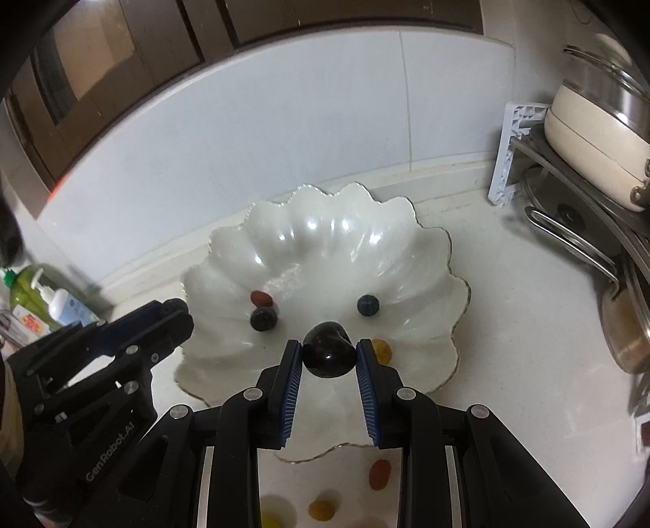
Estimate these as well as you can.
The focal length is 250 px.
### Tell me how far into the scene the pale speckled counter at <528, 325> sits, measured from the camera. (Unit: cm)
21.0

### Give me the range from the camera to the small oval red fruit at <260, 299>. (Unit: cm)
27.3

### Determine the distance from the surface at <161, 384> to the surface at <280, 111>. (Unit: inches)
14.3

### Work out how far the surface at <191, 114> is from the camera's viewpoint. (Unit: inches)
7.7

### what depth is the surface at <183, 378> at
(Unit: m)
0.185

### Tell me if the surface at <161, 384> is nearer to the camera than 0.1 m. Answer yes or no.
No.

